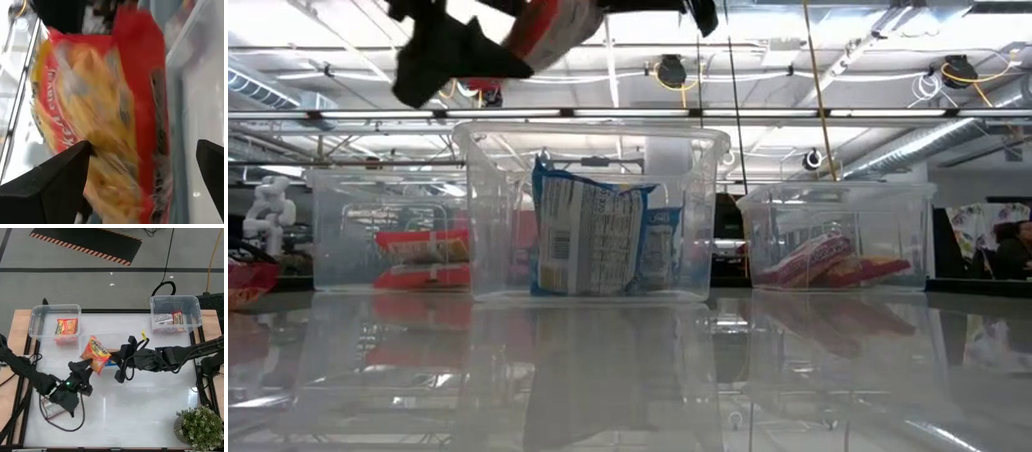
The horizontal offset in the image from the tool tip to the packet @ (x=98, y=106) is 2.5 centimetres to the left.
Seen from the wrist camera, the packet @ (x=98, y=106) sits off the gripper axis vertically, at 2.4 centimetres up.
